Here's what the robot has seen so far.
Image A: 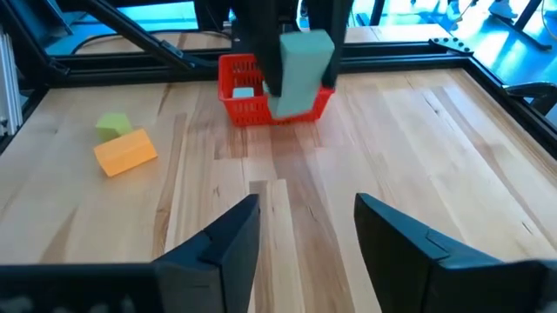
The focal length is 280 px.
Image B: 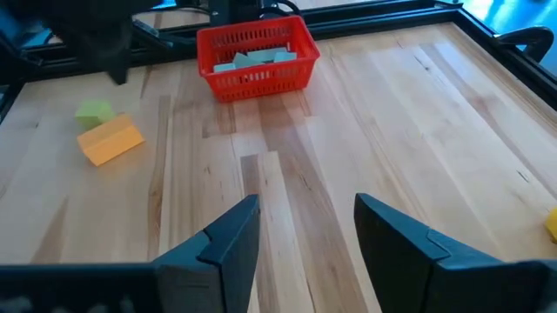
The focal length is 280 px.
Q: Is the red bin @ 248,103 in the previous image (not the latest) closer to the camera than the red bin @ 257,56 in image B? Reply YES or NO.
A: YES
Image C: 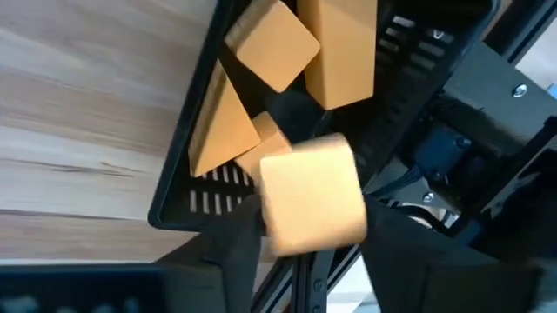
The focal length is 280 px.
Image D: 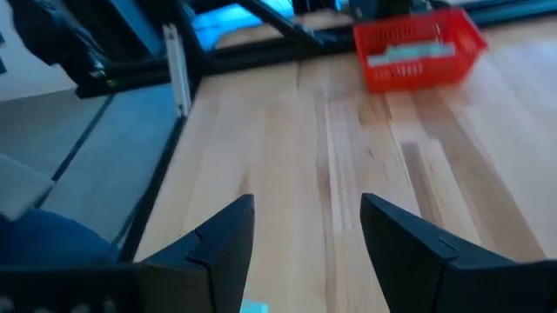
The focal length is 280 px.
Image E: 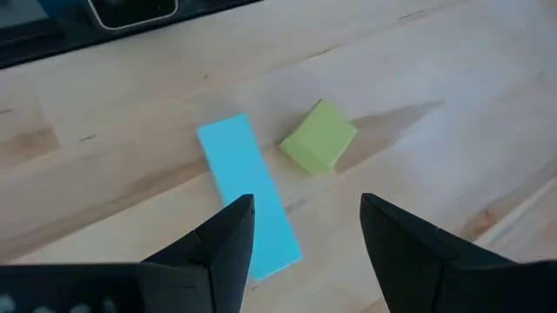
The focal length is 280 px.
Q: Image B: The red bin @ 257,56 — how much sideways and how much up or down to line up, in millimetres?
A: 53 left, 48 up
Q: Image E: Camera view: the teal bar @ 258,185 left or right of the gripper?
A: left
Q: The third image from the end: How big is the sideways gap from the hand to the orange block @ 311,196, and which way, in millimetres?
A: 2 left
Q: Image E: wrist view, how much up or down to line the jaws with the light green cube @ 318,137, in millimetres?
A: 10 up
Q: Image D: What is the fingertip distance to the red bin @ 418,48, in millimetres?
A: 416
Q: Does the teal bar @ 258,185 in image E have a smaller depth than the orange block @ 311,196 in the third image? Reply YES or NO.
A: NO
